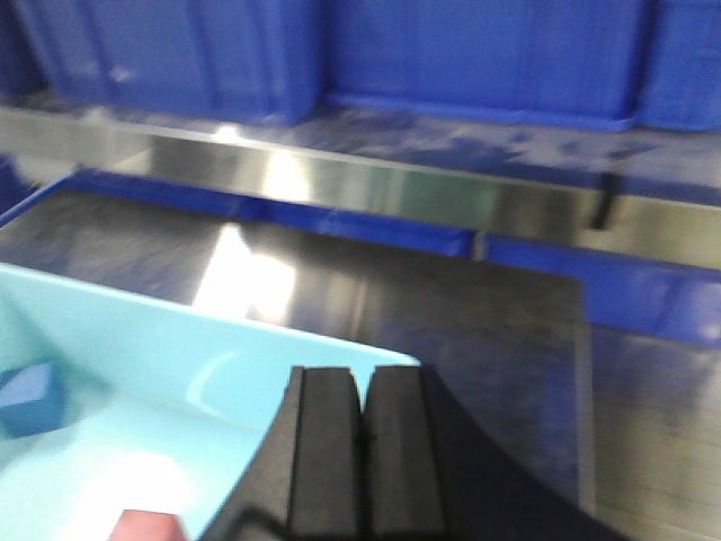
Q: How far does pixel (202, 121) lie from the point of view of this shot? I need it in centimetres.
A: approx. 62.6 centimetres
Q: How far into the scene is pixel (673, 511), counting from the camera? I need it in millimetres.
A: approx. 937 millimetres
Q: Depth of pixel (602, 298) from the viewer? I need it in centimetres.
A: approx. 109.0 centimetres
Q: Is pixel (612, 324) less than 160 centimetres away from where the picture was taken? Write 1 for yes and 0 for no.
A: 1
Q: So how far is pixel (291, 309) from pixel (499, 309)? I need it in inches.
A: approx. 7.6 inches
